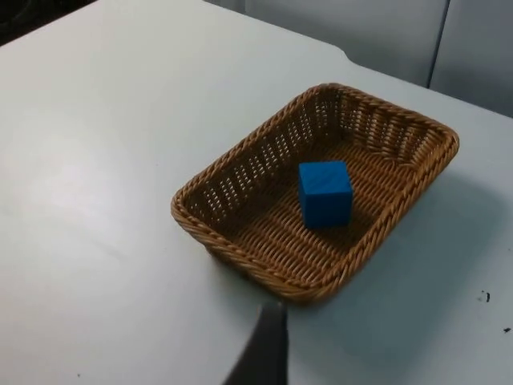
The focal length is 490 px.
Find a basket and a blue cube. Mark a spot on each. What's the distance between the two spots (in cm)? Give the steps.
Basket: at (239, 208), depth ≈ 54.0 cm
Blue cube: at (325, 184), depth ≈ 48.6 cm
Gap in the image plane ≈ 9.1 cm
Depth gap = 54.0 − 48.6 = 5.4 cm
Distance = √(gap in the image plane² + depth gap²) = √(9.1² + 5.4²) = 10.6 cm
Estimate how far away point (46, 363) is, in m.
0.434
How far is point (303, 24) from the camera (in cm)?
85.2
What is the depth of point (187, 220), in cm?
46.1
